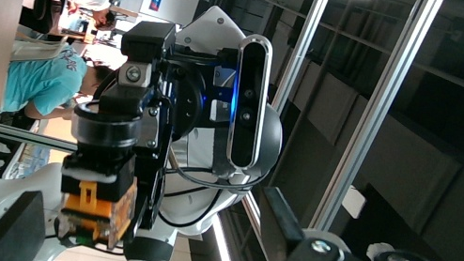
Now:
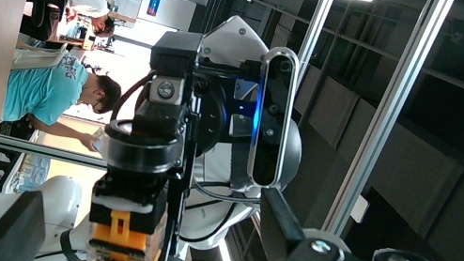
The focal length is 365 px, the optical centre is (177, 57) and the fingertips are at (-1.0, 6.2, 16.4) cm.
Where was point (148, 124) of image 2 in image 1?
[114, 104]
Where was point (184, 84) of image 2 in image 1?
[152, 69]
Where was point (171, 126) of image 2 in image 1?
[133, 105]
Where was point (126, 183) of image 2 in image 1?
[93, 157]
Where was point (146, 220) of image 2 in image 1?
[110, 189]
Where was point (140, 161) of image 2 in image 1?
[105, 137]
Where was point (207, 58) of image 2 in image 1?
[187, 47]
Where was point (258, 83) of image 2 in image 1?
[235, 69]
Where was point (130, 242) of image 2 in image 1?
[97, 210]
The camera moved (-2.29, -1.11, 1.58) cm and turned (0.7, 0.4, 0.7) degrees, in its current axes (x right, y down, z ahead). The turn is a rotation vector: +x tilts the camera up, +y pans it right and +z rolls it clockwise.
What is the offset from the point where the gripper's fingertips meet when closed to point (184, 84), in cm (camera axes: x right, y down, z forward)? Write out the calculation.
Match in image 1: (152, 69)
Lens distortion: small
Without the rotation = (152, 69) rotated by (-0.7, -0.4, -0.7) degrees = (150, 74)
Shift in x = 150 - 184 = -34 px
Pixels from centre = 150 - 177 = -27 px
Depth = (focal length * move right - pixels from centre * move ahead) / shift = (365 * (-2.29) - (-27) * 1.58) / (-34) = (-835.85 - (-42.66)) / (-34) = -793.19 / (-34) = 23.3 cm
Right of the camera = (x - centre x) * depth / focal length = (184 - 177) * 23.3 / 365 = 0.4 cm
Down from the camera = (y - centre y) * depth / focal length = (84 - 57) * 23.3 / 365 = 1.7 cm
Offset = (right, down, depth) - fingertips = (0.4, 1.7, 23.3) - (-1.0, 6.2, 16.4) = (1.4, -4.5, 6.9) cm
Between the fingers? no
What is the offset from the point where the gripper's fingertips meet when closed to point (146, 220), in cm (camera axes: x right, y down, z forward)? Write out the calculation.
Match in image 1: (110, 189)
Lens distortion: small
Without the rotation = (110, 189) rotated by (-0.7, -0.4, -0.7) degrees = (109, 195)
Shift in x = 109 - 146 = -37 px
Pixels from centre = 109 - 177 = -68 px
Depth = (focal length * move right - pixels from centre * move ahead) / shift = (365 * (-2.29) - (-68) * 1.58) / (-37) = (-835.85 - (-107.44)) / (-37) = -728.41 / (-37) = 19.7 cm
Right of the camera = (x - centre x) * depth / focal length = (146 - 177) * 19.7 / 365 = -1.7 cm
Down from the camera = (y - centre y) * depth / focal length = (220 - 57) * 19.7 / 365 = 8.8 cm
Offset = (right, down, depth) - fingertips = (-1.7, 8.8, 19.7) - (-1.0, 6.2, 16.4) = (-0.7, 2.6, 3.3) cm
Between the fingers? no
